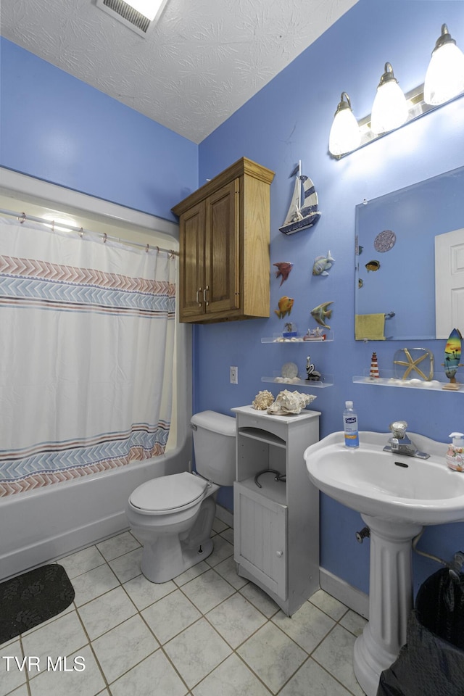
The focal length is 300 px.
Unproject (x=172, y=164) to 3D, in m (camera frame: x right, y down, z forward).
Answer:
(-0.45, -1.39, 2.29)

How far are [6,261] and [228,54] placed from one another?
1.67 metres

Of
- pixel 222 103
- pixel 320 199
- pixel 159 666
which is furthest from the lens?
pixel 222 103

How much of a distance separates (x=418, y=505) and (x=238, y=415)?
3.12 ft

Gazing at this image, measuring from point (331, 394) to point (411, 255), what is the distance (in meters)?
0.71

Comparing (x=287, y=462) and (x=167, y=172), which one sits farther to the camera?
(x=167, y=172)

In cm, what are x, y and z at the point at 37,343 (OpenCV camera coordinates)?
(-114, -3, 177)

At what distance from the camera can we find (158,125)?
2205 millimetres

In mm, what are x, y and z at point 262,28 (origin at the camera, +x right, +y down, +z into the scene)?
(153, -1622, 1537)

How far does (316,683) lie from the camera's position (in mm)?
1121

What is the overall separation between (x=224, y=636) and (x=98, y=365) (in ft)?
5.19

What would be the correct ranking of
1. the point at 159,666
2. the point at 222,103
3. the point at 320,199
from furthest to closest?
1. the point at 222,103
2. the point at 320,199
3. the point at 159,666

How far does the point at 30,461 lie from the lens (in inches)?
69.2

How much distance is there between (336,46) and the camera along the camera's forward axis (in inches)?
58.9

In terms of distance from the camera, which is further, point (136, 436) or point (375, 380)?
point (136, 436)

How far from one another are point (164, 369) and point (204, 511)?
1.05m

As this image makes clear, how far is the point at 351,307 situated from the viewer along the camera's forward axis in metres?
1.43

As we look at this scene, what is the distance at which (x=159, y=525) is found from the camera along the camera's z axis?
1.53 meters

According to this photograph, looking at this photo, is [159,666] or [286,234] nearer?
[159,666]

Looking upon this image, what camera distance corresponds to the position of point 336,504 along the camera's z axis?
150 centimetres

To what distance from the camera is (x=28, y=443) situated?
176 centimetres

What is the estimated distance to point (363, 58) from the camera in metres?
1.39

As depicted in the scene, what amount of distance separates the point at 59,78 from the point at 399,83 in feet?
6.12
